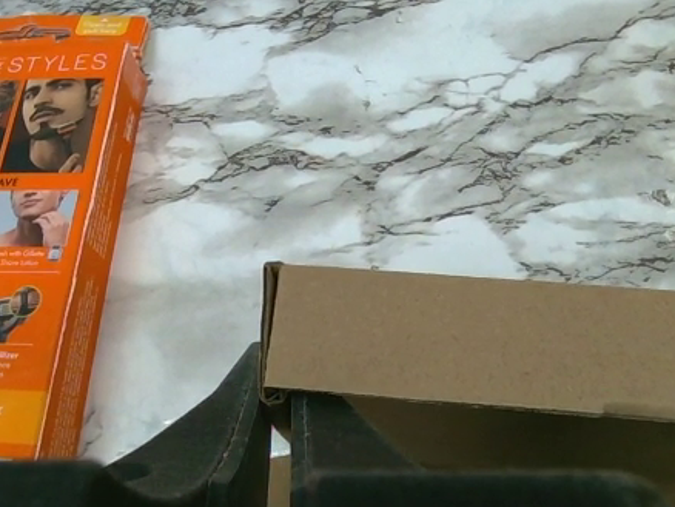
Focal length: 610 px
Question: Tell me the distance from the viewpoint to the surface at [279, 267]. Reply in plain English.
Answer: It's 0.111 meters away.

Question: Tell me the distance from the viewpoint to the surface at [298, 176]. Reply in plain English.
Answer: It's 0.221 meters away.

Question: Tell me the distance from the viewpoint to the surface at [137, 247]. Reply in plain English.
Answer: It's 0.213 meters away.

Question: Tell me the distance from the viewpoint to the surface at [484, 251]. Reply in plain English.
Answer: It's 0.204 meters away.

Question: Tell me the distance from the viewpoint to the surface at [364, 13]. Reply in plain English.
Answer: It's 0.253 meters away.

